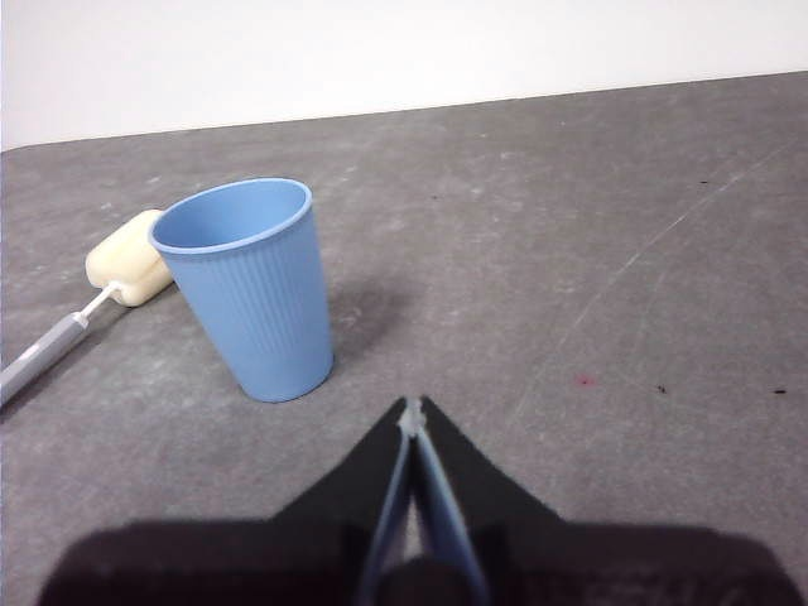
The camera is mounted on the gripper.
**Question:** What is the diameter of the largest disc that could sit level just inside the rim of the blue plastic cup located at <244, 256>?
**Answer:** Around 7.6 cm

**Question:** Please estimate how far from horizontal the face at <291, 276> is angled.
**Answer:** Around 82°

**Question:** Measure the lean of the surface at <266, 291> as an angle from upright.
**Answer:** Around 8°

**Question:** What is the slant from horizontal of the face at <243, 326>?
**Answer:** Around 82°

